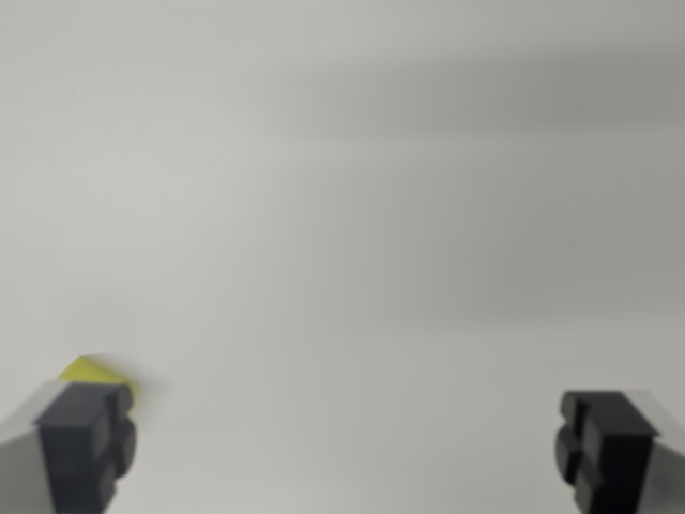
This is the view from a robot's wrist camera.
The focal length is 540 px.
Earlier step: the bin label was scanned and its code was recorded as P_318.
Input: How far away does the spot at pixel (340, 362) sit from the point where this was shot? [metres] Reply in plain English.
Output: The camera is separated from the spot at pixel (340, 362) by 0.449 m.
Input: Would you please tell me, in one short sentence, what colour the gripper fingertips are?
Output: The gripper fingertips are black or dark grey.
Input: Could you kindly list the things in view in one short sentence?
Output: In view are two gripper fingers, a small yellow-green object and a pale, plain surface.
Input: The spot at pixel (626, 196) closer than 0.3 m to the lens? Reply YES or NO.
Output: NO
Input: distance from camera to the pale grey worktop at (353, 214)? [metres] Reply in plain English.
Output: The picture puts the pale grey worktop at (353, 214) at a depth of 0.418 m.
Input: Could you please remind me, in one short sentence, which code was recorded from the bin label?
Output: The code recorded from the bin label was P_318.
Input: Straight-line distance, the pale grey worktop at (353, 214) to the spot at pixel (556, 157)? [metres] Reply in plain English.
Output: The spot at pixel (556, 157) lies at a distance from the pale grey worktop at (353, 214) of about 0.158 m.
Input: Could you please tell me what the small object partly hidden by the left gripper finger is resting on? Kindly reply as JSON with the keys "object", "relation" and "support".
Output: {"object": "small yellow-green object", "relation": "on", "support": "pale grey surface"}
